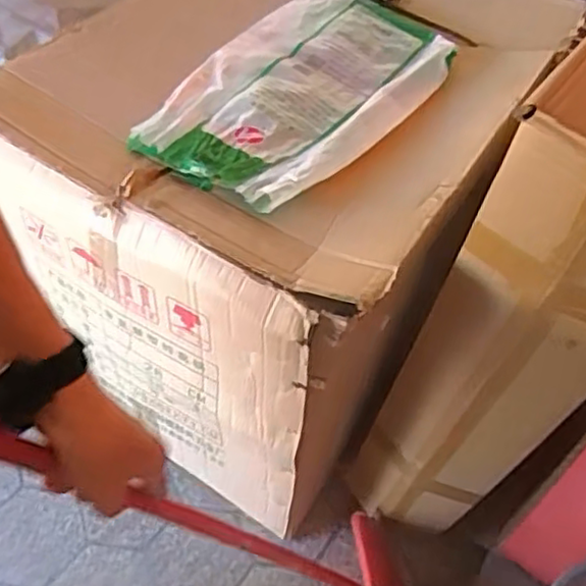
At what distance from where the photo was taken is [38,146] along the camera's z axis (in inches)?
35.68

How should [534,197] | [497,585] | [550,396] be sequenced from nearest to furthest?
[534,197] → [550,396] → [497,585]

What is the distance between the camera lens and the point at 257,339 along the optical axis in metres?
0.838

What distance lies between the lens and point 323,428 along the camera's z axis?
1.343 m

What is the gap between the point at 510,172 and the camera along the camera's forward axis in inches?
28.14

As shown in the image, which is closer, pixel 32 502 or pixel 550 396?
pixel 550 396

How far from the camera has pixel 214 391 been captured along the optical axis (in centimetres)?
101.9

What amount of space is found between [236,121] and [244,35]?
216 millimetres

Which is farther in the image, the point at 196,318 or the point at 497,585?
the point at 497,585

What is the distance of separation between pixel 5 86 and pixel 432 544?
106.3 centimetres

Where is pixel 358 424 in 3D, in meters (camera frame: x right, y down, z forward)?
(0.122, 0.243, 1.295)

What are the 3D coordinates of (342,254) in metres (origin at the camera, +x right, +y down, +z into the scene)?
(0.062, -0.048, 0.842)

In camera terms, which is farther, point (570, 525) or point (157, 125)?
point (570, 525)

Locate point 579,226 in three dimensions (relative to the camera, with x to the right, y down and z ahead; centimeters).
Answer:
(28.9, -6.7, 68.9)

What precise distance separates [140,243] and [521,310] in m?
0.465

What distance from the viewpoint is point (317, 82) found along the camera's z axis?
106.6cm

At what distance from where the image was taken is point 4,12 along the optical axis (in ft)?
6.037

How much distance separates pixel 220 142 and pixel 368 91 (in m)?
0.281

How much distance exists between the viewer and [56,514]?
4.303 feet

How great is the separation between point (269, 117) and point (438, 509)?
2.333ft

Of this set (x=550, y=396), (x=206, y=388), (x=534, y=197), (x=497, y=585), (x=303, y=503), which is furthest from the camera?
(x=303, y=503)

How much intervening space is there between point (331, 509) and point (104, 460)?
35.65 inches

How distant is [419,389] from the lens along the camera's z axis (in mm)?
1021
